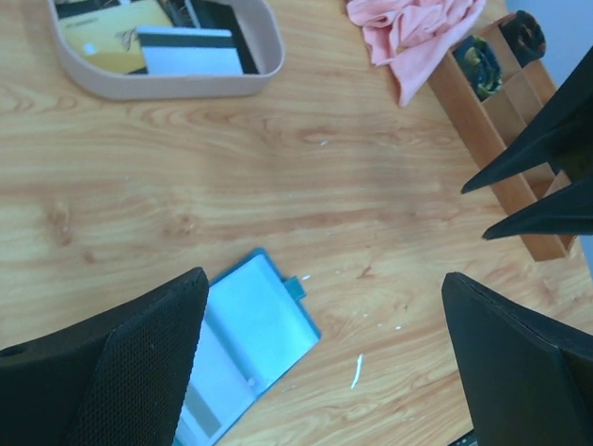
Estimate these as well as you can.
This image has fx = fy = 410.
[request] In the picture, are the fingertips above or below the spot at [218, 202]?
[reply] Below
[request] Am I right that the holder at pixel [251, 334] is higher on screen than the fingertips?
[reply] Nope
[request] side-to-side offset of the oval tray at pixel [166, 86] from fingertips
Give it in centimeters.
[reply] 13.6cm left
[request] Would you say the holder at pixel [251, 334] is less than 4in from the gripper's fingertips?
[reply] Nope
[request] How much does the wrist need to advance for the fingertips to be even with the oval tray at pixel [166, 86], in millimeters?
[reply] Roughly 217mm
